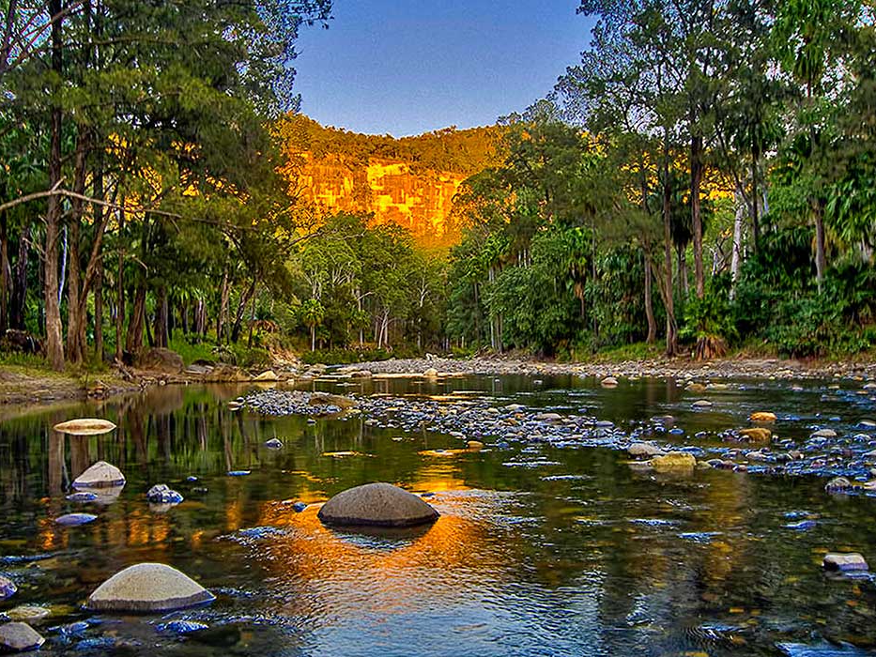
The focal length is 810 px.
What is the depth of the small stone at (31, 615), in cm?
365.0
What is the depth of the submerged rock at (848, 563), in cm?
414.8
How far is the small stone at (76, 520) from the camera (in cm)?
571.1
